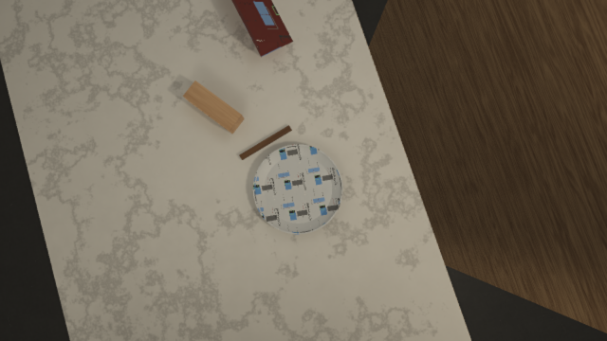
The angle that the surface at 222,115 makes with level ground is 0 deg.
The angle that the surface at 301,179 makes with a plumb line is 90 deg.
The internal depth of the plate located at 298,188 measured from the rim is 1.1 cm.
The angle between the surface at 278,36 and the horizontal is 40 deg.
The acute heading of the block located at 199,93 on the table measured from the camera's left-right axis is 37 deg.
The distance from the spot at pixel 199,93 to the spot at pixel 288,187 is 21.7 cm.
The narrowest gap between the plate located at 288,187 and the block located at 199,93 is 7.3 cm.
